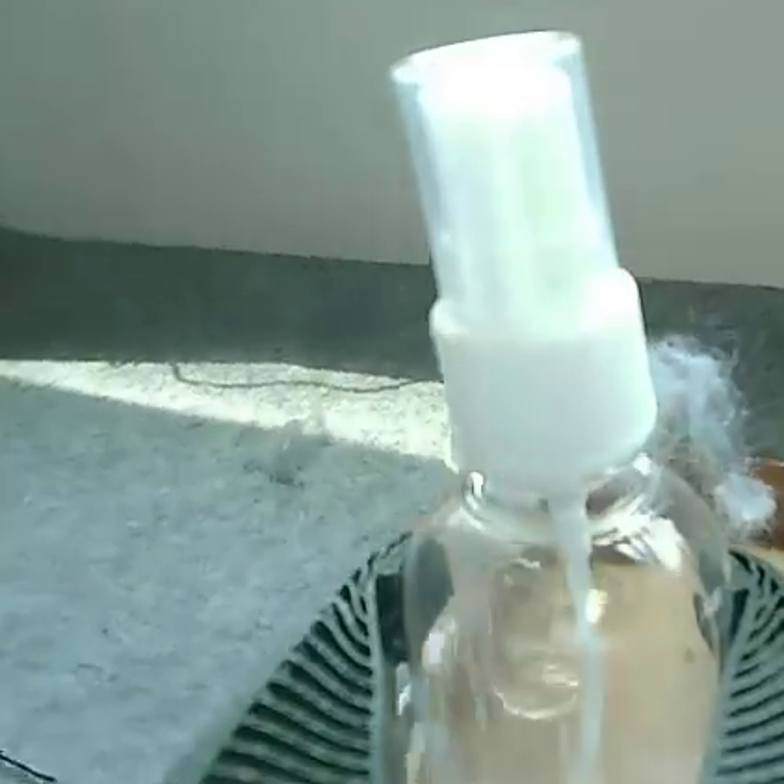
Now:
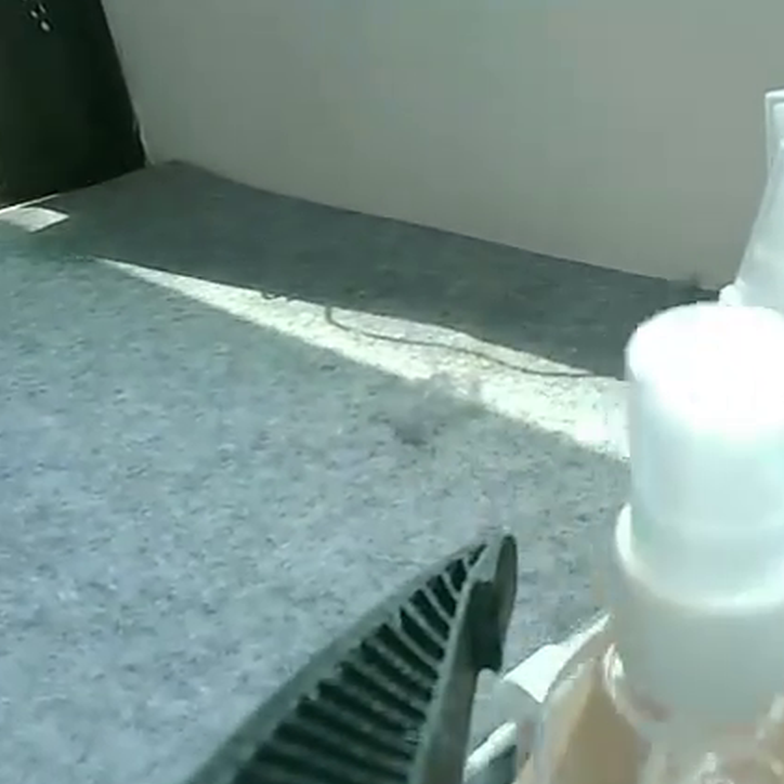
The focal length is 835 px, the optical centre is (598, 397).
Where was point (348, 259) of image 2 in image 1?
[172, 305]
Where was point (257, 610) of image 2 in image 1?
[210, 651]
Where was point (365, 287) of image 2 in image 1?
[197, 333]
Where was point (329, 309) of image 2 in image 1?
[174, 366]
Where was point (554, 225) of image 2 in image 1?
[348, 234]
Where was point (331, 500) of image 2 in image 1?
[234, 549]
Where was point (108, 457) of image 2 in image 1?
[41, 558]
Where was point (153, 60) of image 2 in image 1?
out of view
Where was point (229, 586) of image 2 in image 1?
[181, 639]
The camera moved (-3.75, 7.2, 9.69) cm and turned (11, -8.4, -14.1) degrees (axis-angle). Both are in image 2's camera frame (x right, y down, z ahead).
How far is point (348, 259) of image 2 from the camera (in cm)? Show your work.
Match in image 1: (172, 305)
Lens distortion: small
Corrected for the turn = (172, 305) rotated by (-11, 8.4, 14.1) degrees = (333, 386)
Shift in y = 386 - 259 = 127 px
Pixels from centre = 386 - 397 = -11 px
Depth = (focal length * move down - pixels from centre * move ahead) / shift = (835 * 7.2 - (-11) * 9.69) / 127 = (6012 - (-106.59)) / 127 = 6118.59 / 127 = 48.2 cm
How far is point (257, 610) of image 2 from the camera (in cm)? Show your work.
Match in image 1: (210, 651)
Lens distortion: small
Corrected for the turn = (210, 651) rotated by (-11, 8.4, 14.1) degrees = (260, 724)
Shift in y = 724 - 610 = 114 px
Pixels from centre = 724 - 397 = 327 px
Depth = (focal length * move down - pixels from centre * move ahead) / shift = (835 * 7.2 - 327 * 9.69) / 114 = (6012 - 3168.63) / 114 = 2843.37 / 114 = 24.9 cm
